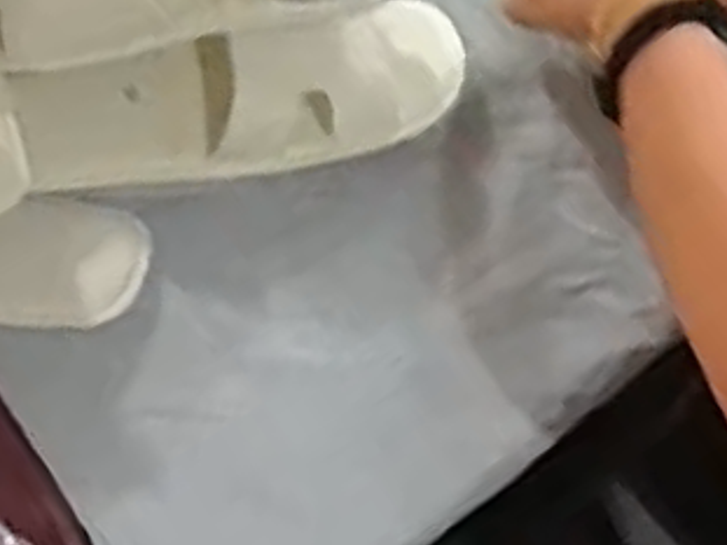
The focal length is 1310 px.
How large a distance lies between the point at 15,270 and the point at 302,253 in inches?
5.47

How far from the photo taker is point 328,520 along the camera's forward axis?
0.610 metres

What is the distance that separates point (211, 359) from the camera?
631mm

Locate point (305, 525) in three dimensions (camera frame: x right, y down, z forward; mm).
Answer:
(-27, 113, 610)

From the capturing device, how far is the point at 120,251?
0.641 m

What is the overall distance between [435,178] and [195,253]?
0.130 metres

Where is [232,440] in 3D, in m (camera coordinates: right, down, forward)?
(-0.061, 0.077, 0.619)

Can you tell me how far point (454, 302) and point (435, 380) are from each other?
1.88 inches

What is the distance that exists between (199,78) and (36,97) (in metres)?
0.081

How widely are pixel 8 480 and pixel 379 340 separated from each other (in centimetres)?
18.1

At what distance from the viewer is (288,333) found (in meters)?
0.638

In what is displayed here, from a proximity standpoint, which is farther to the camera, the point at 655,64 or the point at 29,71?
the point at 29,71

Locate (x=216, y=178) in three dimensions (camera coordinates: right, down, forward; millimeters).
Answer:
(-74, -47, 657)

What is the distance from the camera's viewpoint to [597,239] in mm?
683

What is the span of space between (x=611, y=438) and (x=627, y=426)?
0.055 ft

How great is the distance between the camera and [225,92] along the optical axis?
0.652 m

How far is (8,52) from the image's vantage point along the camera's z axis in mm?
629

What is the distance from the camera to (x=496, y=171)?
0.688 meters

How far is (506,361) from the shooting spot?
2.084 feet
